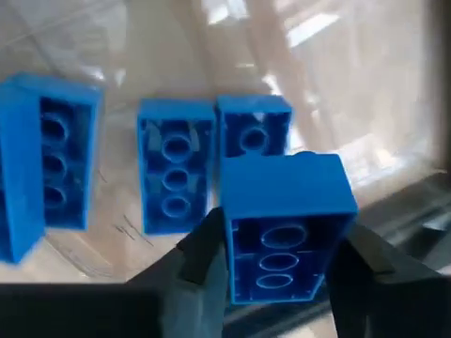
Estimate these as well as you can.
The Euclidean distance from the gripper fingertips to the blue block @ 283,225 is 3.4 centimeters.
